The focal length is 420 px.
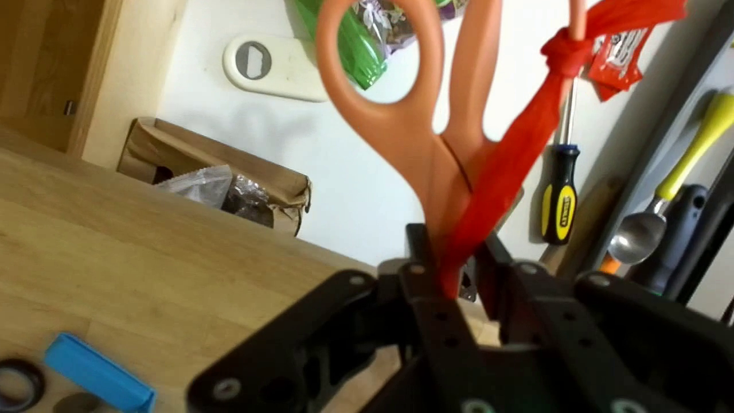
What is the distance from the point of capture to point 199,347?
0.719ft

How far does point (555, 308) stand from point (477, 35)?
0.080 meters

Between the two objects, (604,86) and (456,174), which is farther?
(604,86)

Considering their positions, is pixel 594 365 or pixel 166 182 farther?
pixel 166 182

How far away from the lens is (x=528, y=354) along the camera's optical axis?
0.094m

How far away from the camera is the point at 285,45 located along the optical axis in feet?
1.186

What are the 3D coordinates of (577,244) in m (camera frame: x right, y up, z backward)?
(0.200, -0.035, -0.406)

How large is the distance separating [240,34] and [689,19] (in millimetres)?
400

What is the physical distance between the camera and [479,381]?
0.247 feet

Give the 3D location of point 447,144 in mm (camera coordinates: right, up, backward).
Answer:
(26, 21, -140)

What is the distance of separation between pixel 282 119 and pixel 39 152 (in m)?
0.202

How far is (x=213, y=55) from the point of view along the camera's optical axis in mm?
366

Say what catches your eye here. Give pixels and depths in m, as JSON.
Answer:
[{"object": "open drawer", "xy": [355, 183], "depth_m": 0.398}, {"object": "peach scissors", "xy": [410, 146], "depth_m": 0.141}, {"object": "screwdriver", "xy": [559, 198], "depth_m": 0.388}, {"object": "red strip", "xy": [516, 149], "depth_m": 0.128}, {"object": "cardboard box", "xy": [188, 146], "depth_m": 0.361}, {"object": "counter", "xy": [171, 258], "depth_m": 0.207}]

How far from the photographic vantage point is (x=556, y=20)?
0.376m

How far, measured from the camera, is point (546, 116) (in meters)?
0.121

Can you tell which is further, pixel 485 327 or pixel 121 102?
pixel 121 102

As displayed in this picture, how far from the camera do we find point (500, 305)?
0.445 ft

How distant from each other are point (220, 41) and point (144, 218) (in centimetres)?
22.2
